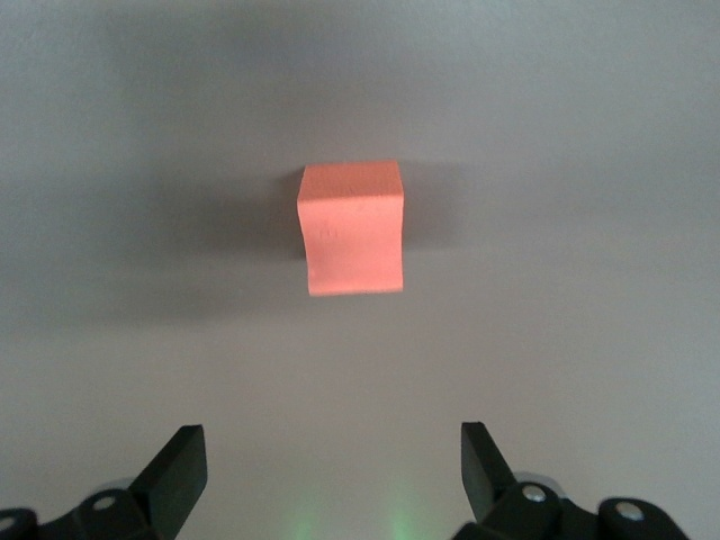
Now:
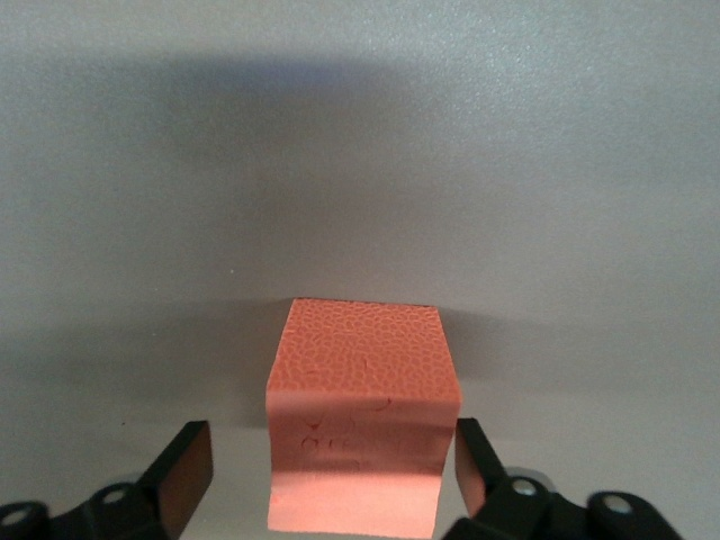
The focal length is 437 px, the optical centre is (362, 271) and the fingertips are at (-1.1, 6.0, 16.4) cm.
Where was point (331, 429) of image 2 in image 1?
[334, 223]
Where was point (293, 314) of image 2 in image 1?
[306, 172]
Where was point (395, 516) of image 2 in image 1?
[379, 275]
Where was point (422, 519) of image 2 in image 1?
[394, 274]
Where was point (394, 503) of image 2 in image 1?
[376, 267]
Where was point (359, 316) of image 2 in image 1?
[347, 169]
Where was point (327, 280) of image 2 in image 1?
[325, 151]
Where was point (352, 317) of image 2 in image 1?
[343, 170]
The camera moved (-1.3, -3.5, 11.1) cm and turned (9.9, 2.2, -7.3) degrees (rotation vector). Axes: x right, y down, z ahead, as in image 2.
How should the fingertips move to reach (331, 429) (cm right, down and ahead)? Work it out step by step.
Match in image 1: (334, 223)
Lens distortion: small
Without the rotation = (334, 223) rotated by (-9.9, -2.2, 7.3) degrees = (319, 294)
Disparity in y = 294 - 429 = -135 px
Pixels from centre = 294 - 271 = 23 px
Depth = (focal length · move down - pixels from centre · move ahead) / disparity = (437 · (-3.5) - 23 · 11.1) / (-135) = (-1529.5 - 255.3) / (-135) = -1784.8 / (-135) = 13.2 cm
Right of the camera = (x - centre x) · depth / focal length = (331 - 362) · 13.2 / 437 = -0.9 cm
Down from the camera = (y - centre y) · depth / focal length = (429 - 271) · 13.2 / 437 = 4.8 cm
Offset = (right, down, depth) - fingertips = (-0.9, 4.8, 13.2) - (-1.1, 6.0, 16.4) = (0.2, -1.2, -3.2) cm
Between the fingers? maybe
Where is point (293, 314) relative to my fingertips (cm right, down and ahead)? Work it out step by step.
Match in image 1: (306, 172)
Lens distortion: small
Without the rotation = (306, 172) rotated by (-9.9, -2.2, 7.3) degrees = (299, 241)
Disparity in y = 241 - 314 = -73 px
Pixels from centre = 241 - 271 = -30 px
Depth = (focal length · move down - pixels from centre · move ahead) / disparity = (437 · (-3.5) - (-30) · 11.1) / (-73) = (-1529.5 - (-333)) / (-73) = -1196.5 / (-73) = 16.4 cm
Right of the camera = (x - centre x) · depth / focal length = (293 - 362) · 16.4 / 437 = -2.6 cm
Down from the camera = (y - centre y) · depth / focal length = (314 - 271) · 16.4 / 437 = 1.6 cm
Offset = (right, down, depth) - fingertips = (-2.6, 1.6, 16.4) - (-1.1, 6.0, 16.4) = (-1.5, -4.4, 0.0) cm
Between the fingers? no
